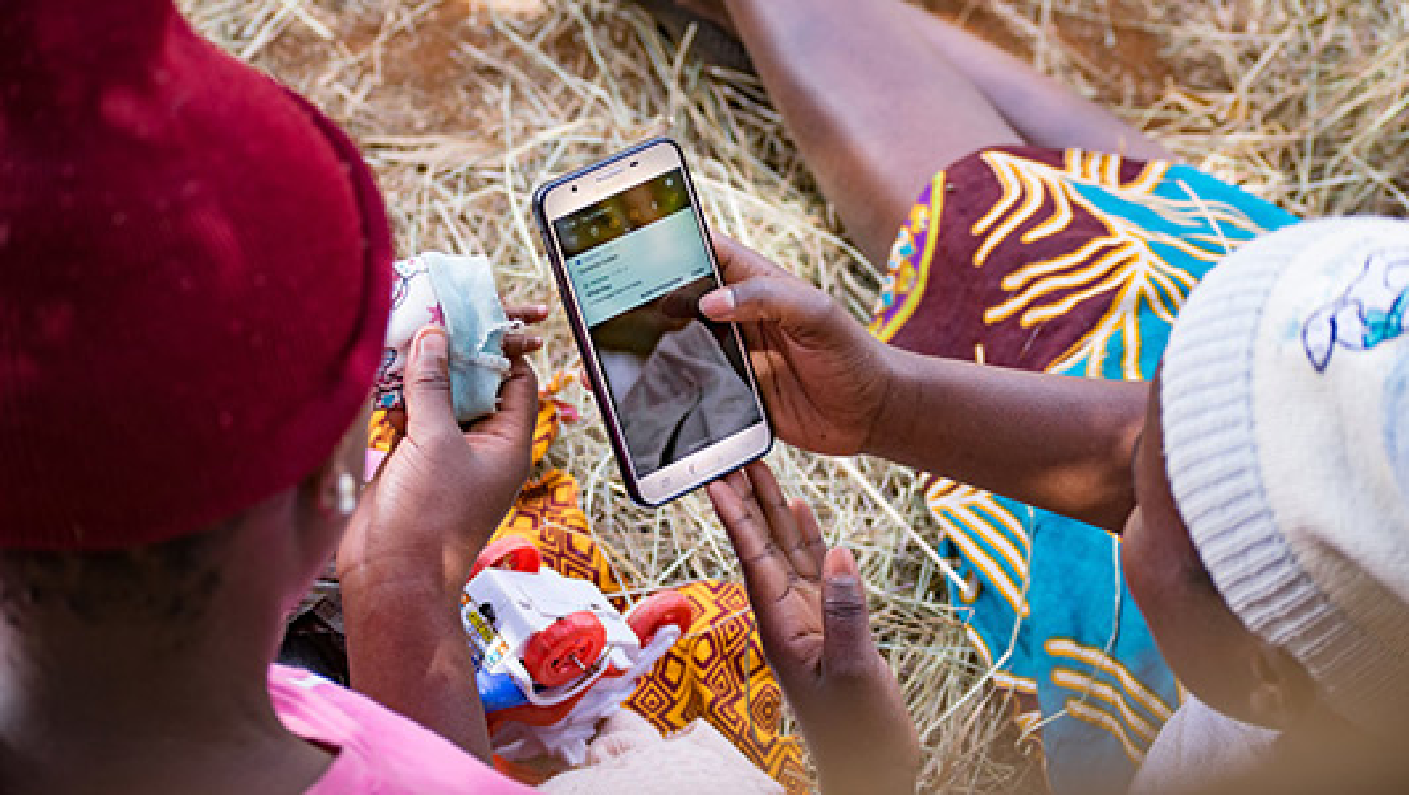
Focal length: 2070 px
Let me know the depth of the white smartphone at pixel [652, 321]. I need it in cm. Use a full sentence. The white smartphone at pixel [652, 321] has a depth from the camera of 92.2 centimeters.
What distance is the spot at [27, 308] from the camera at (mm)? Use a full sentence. The distance from the camera to the spot at [27, 308] is 584 millimeters.
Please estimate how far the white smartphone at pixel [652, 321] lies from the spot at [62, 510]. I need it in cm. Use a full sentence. The distance from the white smartphone at pixel [652, 321] to the spot at [62, 510] is 36.8 centimeters.
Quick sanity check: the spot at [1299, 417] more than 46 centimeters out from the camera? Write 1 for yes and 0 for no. 1
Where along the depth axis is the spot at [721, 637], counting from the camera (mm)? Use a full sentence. In camera coordinates, the spot at [721, 637] has a depth of 996 millimeters.
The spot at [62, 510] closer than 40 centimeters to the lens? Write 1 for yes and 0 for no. 0
